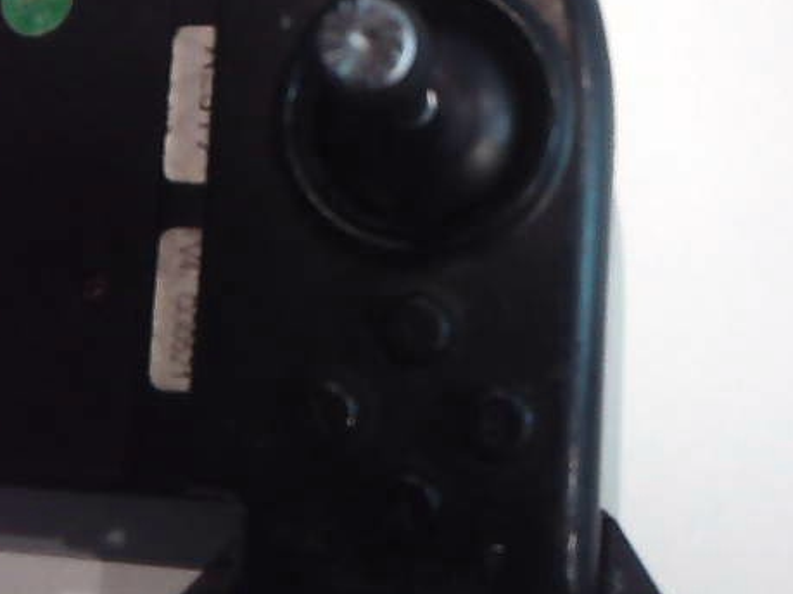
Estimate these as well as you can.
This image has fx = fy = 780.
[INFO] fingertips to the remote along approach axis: 1.8 centimeters
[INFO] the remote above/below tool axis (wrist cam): Up by 4.9 centimeters
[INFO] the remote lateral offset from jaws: Left by 1.6 centimeters
